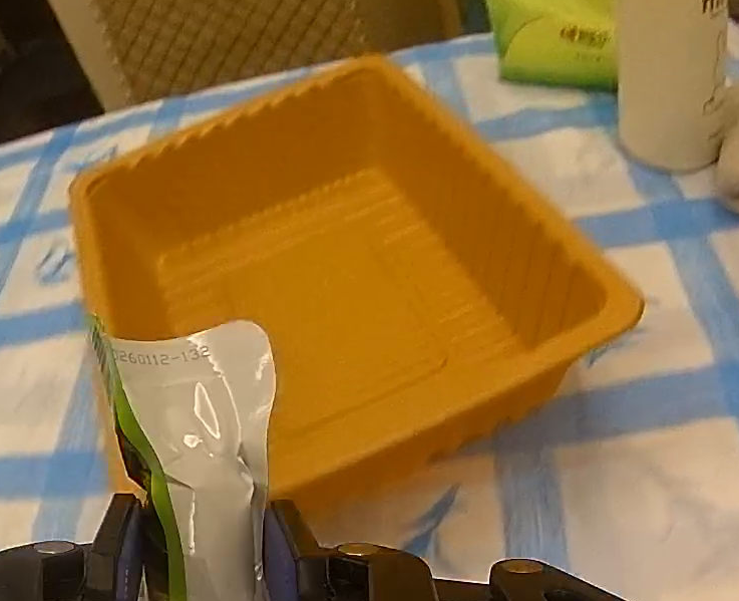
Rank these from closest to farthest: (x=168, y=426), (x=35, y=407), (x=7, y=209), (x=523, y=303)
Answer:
(x=168, y=426) < (x=523, y=303) < (x=35, y=407) < (x=7, y=209)

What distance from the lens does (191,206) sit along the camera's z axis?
46.7 centimetres

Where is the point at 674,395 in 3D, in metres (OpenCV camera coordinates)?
(0.144, 0.042, 0.329)

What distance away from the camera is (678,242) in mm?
397

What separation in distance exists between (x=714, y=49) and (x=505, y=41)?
6.91 inches

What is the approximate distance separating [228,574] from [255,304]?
313 millimetres

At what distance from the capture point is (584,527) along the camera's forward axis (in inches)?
11.61

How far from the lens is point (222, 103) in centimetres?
60.7

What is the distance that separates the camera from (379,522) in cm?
31.5

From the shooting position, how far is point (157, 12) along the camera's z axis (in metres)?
1.15

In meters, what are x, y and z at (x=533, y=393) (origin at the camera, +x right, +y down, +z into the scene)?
(0.072, 0.039, 0.317)

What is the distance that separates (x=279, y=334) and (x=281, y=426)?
2.48 inches

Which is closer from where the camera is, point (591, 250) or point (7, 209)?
point (591, 250)

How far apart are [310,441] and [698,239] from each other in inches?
9.52

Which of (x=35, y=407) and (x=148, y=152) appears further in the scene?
(x=148, y=152)

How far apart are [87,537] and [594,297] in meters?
0.26

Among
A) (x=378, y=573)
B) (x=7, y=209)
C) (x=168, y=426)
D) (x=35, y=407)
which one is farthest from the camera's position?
(x=7, y=209)

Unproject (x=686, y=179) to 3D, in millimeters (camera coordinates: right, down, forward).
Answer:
(199, -74, 431)

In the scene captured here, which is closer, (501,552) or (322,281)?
(501,552)

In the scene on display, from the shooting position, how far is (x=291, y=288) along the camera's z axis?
430mm

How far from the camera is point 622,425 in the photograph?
1.065 feet

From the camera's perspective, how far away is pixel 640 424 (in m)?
0.32

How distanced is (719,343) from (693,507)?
0.299 feet
